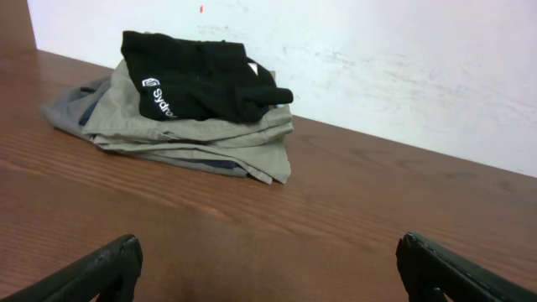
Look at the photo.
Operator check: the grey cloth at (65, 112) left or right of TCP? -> left
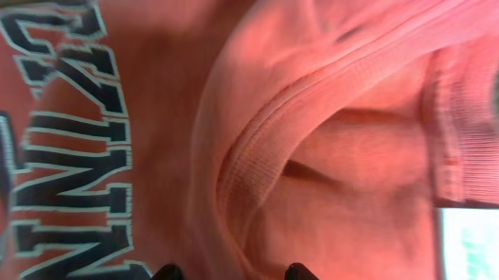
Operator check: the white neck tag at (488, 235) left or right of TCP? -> right
